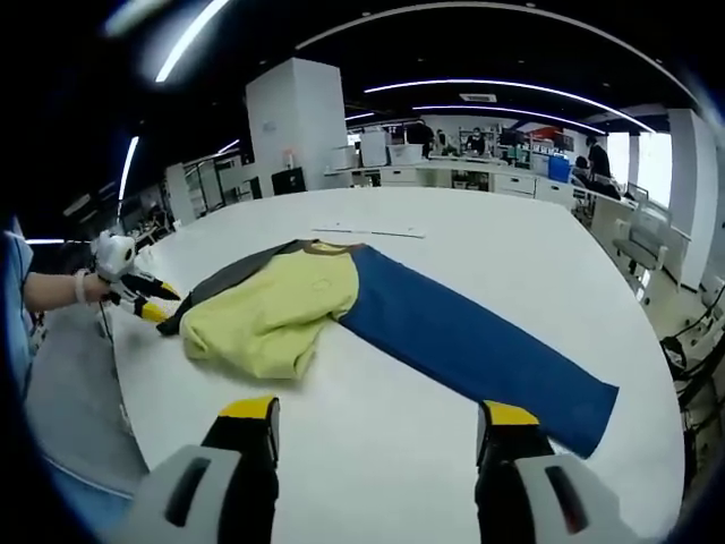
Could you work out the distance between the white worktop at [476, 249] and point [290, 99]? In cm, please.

308.7 cm

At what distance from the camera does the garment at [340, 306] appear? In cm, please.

28.0 cm

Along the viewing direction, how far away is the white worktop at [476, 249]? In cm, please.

40.6 cm

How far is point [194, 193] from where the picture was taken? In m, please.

4.506 m

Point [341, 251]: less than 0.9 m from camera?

Yes

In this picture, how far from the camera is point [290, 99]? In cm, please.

209.2 cm

